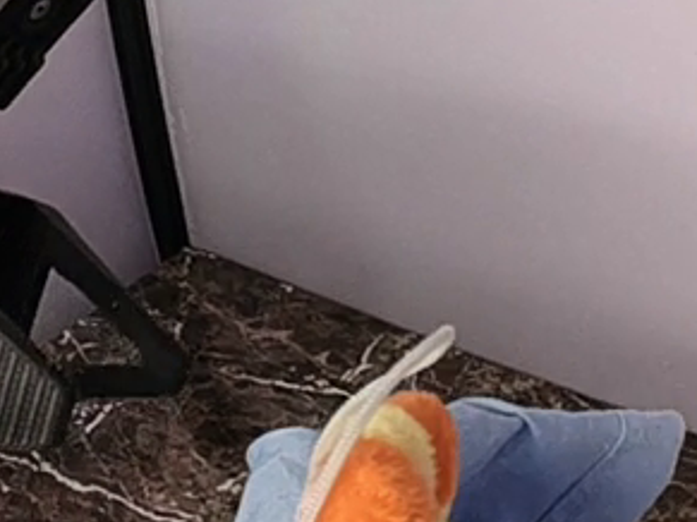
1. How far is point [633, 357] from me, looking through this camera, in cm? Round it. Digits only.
65
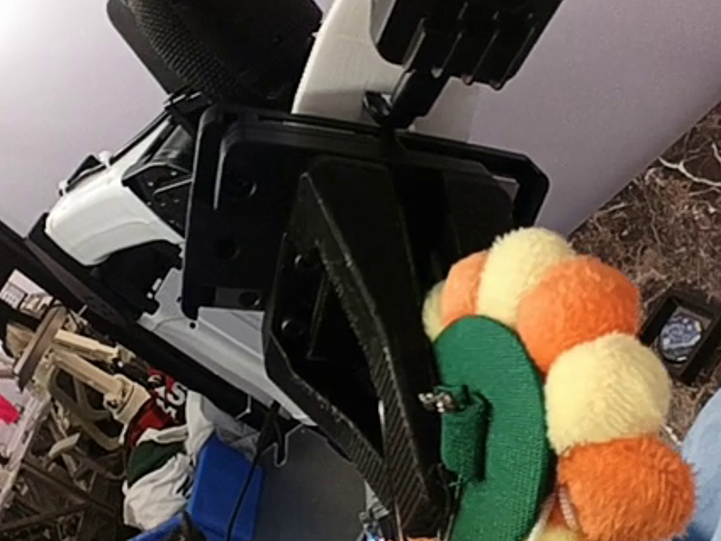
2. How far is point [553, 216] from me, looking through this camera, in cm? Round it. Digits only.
67
